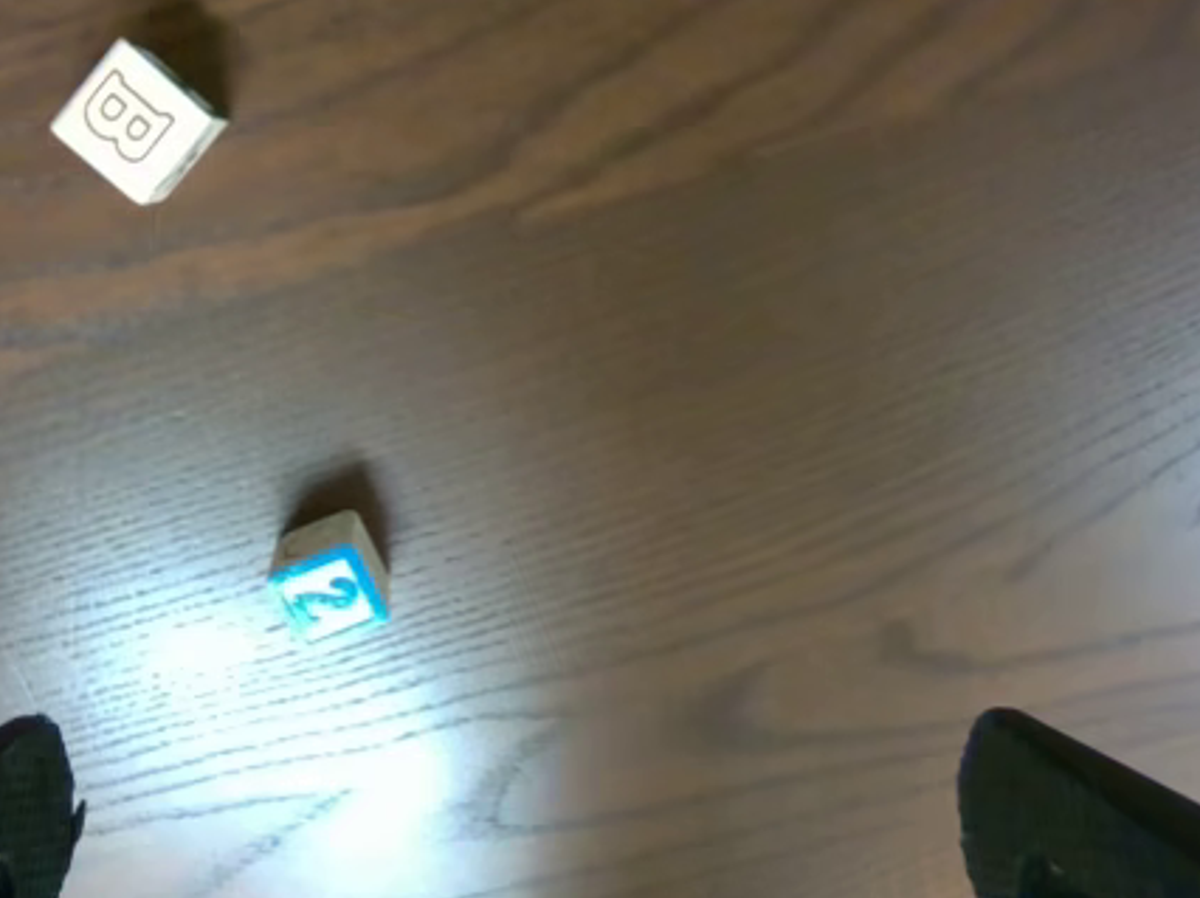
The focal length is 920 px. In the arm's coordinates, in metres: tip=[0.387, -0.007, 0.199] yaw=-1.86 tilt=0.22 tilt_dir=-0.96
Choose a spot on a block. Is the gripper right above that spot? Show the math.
Block: at (136, 125)
Spot straight below the gripper: (415, 392)
Gap right in the picture: about -0.073 m
Gap up in the picture: about 0.078 m
Picture right, in the arm's axes = (cos(yaw), sin(yaw)) = (cos(-1.86), sin(-1.86)) = (-0.285, -0.958)
Picture up, in the arm's axes = (-sin(yaw), cos(yaw)) = (0.958, -0.285)
Move = gap right * picture right + gap up * picture up = -0.073 * (-0.285, -0.958) + 0.078 * (0.958, -0.285) = (0.096, 0.048) m
Target = tip + move = (0.387, -0.007) + (0.096, 0.048) = (0.483, 0.041) m
Length of the move = sqrt(0.096^2 + 0.048^2) = 0.107 m
Lined up (within 0.02 m)? 0.107 >= 0.02, so no
